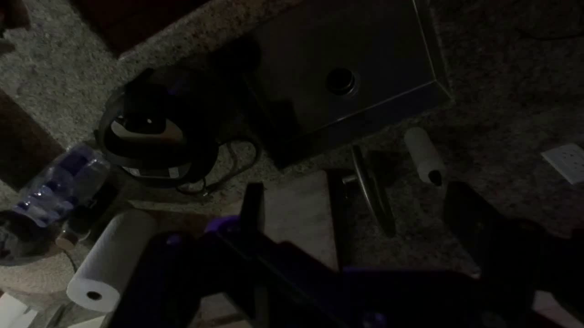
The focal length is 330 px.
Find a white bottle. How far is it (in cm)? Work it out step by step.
Pixel: (422, 152)
Opposite edges: (413, 163), (438, 152)
Size in the image = sqrt((438 - 413)**2 + (163 - 152)**2) = 27 px
Real size ~ 6.4 cm
Distance from the camera = focal length * real size / size in the image = 330 * 6.4 / 27 = 78.2 cm
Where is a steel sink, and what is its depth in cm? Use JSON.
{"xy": [397, 107], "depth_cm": 97.8}
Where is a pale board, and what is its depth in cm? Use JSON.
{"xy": [301, 209], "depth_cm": 93.1}
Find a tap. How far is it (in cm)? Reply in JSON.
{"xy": [367, 186], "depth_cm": 63.2}
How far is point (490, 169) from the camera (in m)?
0.808
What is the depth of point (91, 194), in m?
0.958
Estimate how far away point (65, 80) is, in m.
0.880
